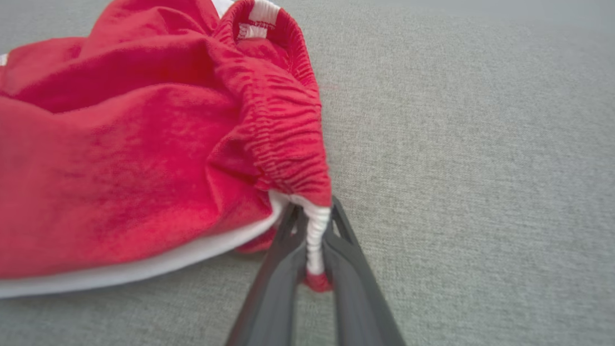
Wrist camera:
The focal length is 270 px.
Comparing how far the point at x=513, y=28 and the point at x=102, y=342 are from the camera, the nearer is the point at x=102, y=342.
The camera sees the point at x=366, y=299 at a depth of 6.2 cm.
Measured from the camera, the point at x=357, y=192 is 13.1 cm away.
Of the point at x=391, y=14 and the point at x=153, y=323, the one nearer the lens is the point at x=153, y=323.
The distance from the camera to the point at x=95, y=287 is 10.5 cm.
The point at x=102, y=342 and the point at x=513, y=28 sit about 37.5 cm from each other.
